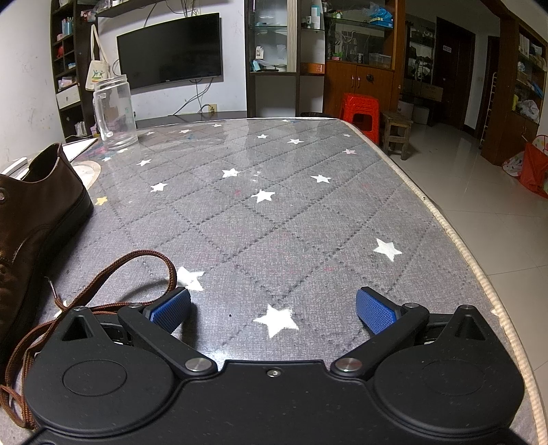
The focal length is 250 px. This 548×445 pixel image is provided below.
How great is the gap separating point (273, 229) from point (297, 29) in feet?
6.100

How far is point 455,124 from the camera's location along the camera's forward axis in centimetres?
350.7

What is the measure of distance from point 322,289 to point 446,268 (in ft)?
0.354

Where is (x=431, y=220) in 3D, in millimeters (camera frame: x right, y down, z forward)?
(159, -7, 222)

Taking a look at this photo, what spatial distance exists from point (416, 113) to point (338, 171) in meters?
3.888

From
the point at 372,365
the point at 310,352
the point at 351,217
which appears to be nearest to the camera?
the point at 372,365

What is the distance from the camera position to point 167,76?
191.0 cm

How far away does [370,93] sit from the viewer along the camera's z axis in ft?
6.470

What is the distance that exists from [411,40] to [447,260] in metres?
4.524

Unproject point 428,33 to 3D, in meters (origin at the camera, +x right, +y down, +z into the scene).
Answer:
(2.549, -3.181, 2.682)

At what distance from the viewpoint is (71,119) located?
187.4 cm

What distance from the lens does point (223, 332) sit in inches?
5.33

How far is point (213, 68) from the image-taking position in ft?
6.221

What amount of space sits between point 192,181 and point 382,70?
2354mm

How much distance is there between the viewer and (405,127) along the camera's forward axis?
1.904 m

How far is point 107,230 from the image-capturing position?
0.209 m

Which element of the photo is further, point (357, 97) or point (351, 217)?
point (357, 97)

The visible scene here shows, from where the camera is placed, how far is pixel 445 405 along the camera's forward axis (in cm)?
3.4

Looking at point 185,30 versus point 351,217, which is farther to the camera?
point 185,30

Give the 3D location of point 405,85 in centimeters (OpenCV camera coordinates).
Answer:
(202.6, -216.9, 308.2)

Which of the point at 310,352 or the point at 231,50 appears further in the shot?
the point at 231,50

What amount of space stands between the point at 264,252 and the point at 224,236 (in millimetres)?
37

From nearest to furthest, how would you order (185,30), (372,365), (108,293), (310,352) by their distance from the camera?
(372,365)
(310,352)
(108,293)
(185,30)
